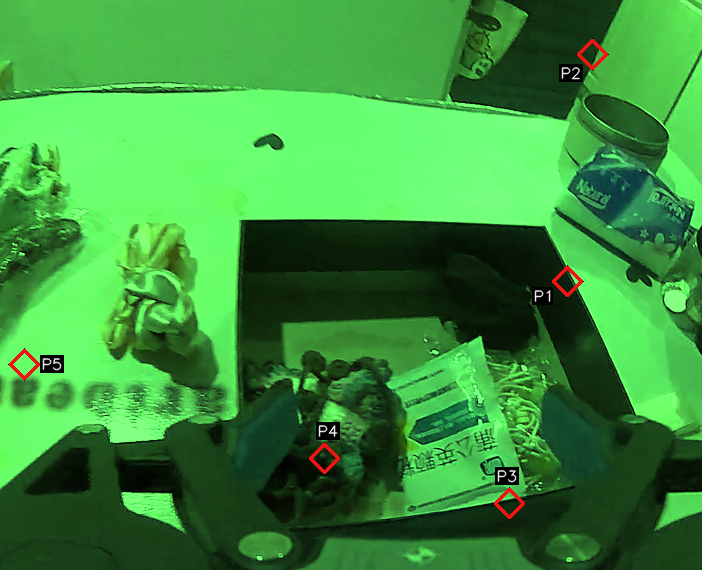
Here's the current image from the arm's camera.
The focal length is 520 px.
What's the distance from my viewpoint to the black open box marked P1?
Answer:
30.4 cm
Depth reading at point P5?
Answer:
28.5 cm
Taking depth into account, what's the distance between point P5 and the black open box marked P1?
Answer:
35.2 cm
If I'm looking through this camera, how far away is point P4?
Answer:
23.3 cm
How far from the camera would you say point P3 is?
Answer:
20.5 cm
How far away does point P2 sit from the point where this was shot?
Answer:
120.0 cm
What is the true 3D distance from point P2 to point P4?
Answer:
136.9 cm
